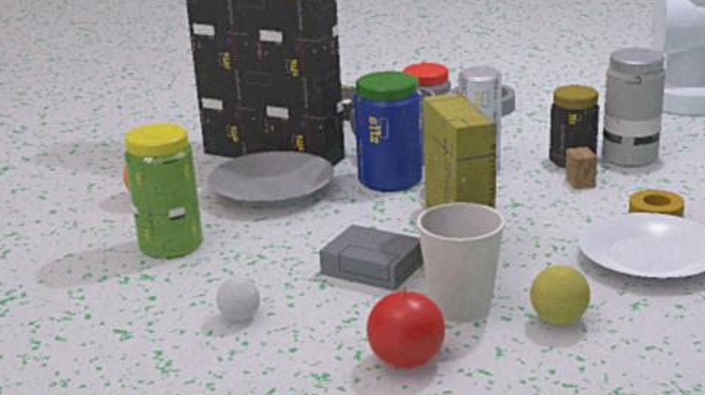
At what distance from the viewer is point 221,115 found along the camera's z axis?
141.6 centimetres

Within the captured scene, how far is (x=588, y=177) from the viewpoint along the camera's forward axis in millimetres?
1282

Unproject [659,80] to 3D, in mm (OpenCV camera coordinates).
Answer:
(375, -143, 1295)

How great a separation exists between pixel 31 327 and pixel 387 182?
461mm

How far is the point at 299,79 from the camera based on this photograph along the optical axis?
133.7 centimetres

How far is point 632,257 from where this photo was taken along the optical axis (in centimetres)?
111.1

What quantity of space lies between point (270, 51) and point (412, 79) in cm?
18.9

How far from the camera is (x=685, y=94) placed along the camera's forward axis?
1.49 m

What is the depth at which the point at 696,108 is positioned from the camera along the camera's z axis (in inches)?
58.74

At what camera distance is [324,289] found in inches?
42.87

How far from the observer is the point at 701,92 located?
1487 mm

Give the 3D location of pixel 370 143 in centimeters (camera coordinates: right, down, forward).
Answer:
(2.1, -6.5, 128.3)

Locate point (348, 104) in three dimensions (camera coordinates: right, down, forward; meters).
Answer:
(-0.006, -0.135, 1.538)

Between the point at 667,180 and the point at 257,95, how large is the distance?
0.53 metres

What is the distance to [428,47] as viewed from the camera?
74.02 inches
